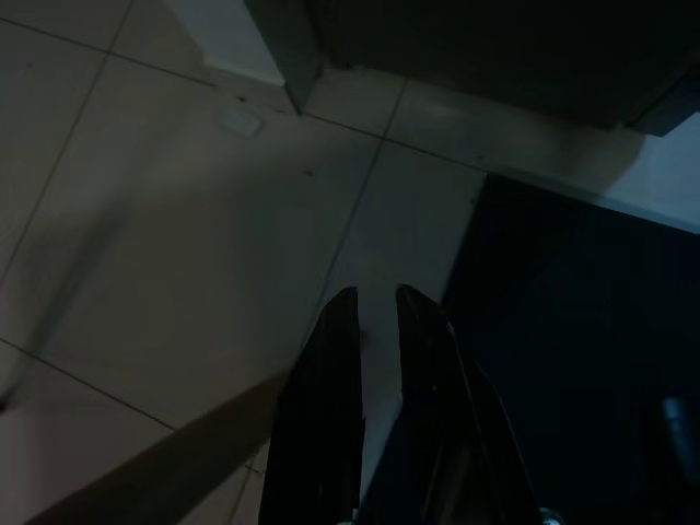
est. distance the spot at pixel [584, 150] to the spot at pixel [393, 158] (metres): 0.339
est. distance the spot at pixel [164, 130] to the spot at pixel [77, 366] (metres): 0.500
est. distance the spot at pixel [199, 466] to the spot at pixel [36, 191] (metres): 0.894
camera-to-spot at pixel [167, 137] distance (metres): 0.889
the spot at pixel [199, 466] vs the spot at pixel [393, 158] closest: spot at pixel [199, 466]
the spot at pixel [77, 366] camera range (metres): 0.849
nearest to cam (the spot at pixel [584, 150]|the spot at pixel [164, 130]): spot at pixel [584, 150]
